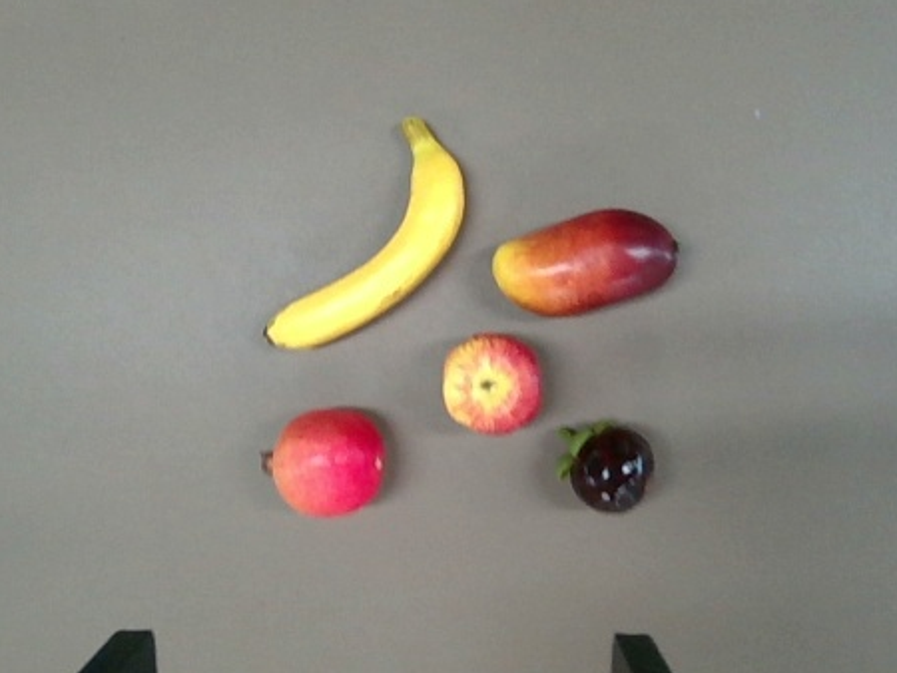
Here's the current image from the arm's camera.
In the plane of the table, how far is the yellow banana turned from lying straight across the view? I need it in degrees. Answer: 56
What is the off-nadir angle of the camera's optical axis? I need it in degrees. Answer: 5
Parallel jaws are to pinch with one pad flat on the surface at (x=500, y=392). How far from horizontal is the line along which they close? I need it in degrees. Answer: 87
